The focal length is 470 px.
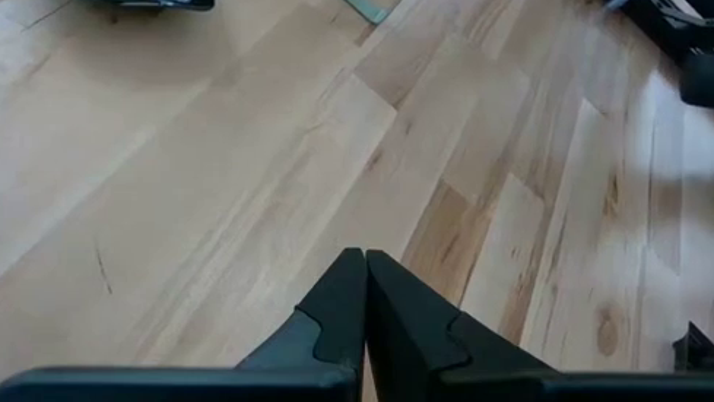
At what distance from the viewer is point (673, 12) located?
54.9cm

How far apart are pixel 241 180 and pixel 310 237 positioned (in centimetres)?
4.3

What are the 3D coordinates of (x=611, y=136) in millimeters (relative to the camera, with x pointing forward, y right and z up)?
(421, 219, 56)

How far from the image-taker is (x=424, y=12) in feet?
1.154

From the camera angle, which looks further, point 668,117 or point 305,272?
point 668,117

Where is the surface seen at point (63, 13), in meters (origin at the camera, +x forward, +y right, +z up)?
(0.207, -0.135, 0.086)

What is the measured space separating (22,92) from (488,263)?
0.829 ft

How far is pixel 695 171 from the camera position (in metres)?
0.478

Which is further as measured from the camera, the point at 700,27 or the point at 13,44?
the point at 700,27

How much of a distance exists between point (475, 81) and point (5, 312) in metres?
0.312

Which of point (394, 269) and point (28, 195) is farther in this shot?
point (28, 195)

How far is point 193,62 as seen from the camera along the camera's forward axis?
0.233m

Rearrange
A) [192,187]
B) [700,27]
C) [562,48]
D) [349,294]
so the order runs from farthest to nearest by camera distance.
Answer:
[700,27] → [562,48] → [192,187] → [349,294]

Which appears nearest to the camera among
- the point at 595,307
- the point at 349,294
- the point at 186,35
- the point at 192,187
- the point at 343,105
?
the point at 349,294

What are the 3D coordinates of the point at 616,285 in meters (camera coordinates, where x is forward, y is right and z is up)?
(0.343, 0.182, -0.059)

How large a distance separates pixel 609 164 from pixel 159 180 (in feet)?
1.168

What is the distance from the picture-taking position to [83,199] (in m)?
0.183

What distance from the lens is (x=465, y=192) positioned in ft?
0.986

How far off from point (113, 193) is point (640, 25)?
0.585 meters

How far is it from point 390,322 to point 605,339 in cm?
29.0

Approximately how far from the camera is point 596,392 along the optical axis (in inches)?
1.44

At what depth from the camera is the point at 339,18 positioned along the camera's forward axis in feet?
0.990

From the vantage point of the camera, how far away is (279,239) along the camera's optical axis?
0.222 m
